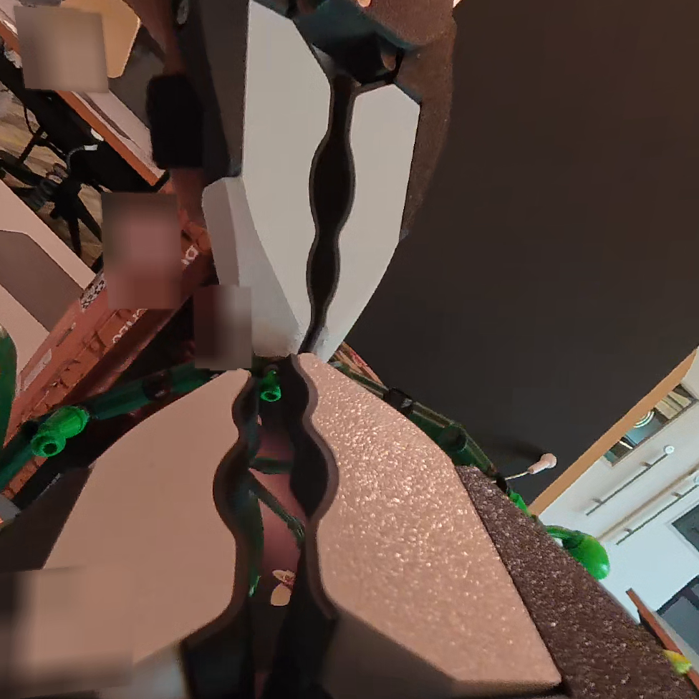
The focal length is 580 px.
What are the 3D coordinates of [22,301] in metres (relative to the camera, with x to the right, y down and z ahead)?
(-0.287, -0.040, 0.476)

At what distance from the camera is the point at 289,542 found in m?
0.292

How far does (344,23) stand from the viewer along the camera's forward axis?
0.534ft

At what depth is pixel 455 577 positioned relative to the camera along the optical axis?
7.5 cm

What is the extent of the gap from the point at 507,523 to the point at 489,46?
1.354ft

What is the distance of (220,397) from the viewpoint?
0.109 metres

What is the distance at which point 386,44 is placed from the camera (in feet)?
0.561

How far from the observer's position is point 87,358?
0.285 meters

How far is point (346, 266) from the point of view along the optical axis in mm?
160

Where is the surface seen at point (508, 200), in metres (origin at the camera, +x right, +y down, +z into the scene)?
(0.102, -0.096, 0.421)

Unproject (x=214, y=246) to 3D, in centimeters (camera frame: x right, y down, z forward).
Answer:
(-3.6, -2.5, 14.7)

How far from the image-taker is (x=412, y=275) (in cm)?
40.9

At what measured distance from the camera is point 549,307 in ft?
1.384
